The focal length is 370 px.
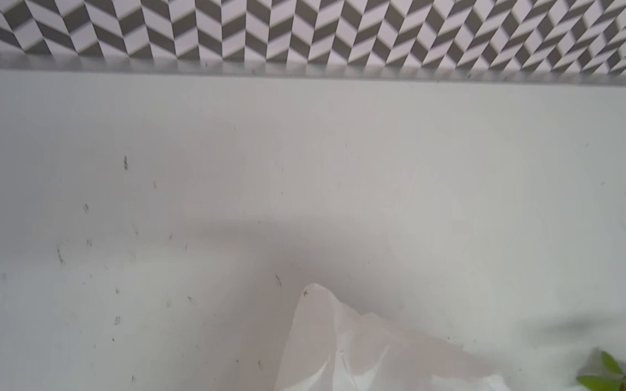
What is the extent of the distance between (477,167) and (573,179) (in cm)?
11.8

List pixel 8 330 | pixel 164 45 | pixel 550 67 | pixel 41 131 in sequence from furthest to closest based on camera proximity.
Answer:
pixel 550 67
pixel 164 45
pixel 41 131
pixel 8 330

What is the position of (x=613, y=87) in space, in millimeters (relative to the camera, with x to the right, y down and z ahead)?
(408, -137, 549)

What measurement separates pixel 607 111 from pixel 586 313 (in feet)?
0.909

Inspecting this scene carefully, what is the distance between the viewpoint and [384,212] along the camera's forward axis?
1.224ft

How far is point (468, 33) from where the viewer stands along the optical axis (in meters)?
0.464

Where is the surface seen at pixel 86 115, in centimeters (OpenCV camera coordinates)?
(-21.4, -7.0, 34.8)

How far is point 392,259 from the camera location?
1.157 ft

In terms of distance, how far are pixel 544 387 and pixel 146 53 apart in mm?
482

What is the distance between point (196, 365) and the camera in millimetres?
274

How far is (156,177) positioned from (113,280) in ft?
0.307

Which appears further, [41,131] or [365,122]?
[365,122]

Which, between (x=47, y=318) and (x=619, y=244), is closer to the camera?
(x=47, y=318)

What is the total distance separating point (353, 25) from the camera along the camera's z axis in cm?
42.3

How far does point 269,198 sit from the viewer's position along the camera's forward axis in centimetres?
35.2

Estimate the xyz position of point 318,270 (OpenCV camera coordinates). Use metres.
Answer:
(0.005, 0.064, 0.330)

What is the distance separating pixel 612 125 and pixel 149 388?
0.593 meters

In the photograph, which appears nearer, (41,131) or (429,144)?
(41,131)

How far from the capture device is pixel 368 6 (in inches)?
16.10

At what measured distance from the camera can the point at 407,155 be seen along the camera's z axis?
411 mm

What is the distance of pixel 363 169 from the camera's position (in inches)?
15.35

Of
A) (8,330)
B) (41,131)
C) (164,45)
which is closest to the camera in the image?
(8,330)

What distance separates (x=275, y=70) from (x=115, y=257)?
253mm
